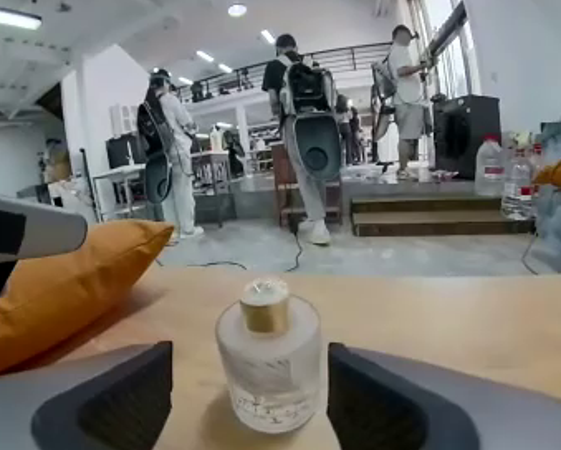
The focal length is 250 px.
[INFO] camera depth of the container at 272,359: 0.11 m
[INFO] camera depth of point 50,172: 3.04 m
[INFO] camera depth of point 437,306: 0.22 m
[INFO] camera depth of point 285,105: 1.47 m
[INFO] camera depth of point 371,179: 2.49 m
